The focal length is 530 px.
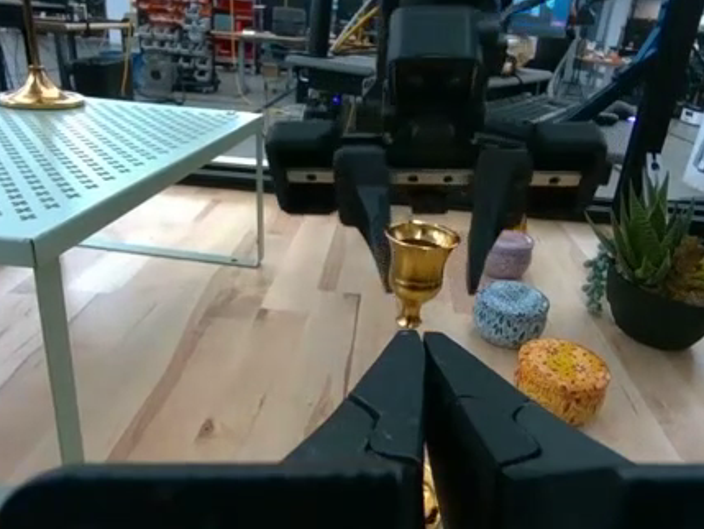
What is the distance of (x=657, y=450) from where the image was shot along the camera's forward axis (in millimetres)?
347

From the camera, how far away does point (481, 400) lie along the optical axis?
0.242 ft

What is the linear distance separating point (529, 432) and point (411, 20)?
24.5 cm

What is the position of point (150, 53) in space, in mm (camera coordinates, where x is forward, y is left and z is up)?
(3653, 1374, 1440)

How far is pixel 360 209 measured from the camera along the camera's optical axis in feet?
0.845

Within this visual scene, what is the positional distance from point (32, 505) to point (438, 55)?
25.8 cm

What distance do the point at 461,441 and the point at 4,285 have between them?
0.541 m

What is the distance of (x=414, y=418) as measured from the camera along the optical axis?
69 millimetres

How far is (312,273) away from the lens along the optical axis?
0.556 metres

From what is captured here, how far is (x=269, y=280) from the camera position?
538 mm

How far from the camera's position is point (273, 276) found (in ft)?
1.789

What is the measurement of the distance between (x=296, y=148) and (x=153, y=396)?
0.681 feet

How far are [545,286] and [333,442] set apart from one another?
533 millimetres

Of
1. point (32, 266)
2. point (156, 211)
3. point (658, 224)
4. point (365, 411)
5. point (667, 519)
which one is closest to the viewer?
point (667, 519)

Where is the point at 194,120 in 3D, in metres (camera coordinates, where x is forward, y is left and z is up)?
(0.439, 0.129, 0.118)

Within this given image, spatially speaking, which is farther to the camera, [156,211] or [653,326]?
[156,211]

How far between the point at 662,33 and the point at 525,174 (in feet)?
1.885

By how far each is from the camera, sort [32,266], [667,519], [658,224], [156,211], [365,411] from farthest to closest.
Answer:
[156,211], [658,224], [32,266], [365,411], [667,519]

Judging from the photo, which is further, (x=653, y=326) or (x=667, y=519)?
(x=653, y=326)

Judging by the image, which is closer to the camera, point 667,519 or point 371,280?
point 667,519

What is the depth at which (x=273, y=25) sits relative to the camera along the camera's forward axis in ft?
11.461

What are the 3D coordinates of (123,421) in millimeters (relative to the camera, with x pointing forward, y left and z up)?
(359, 151, -104)

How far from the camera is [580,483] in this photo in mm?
42
